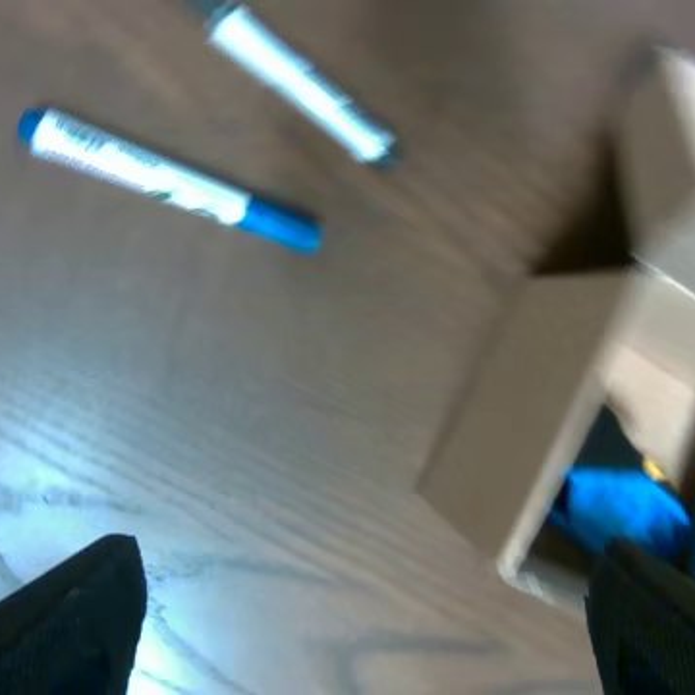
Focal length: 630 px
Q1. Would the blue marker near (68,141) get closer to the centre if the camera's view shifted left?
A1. yes

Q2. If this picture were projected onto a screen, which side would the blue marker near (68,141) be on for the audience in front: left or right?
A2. left

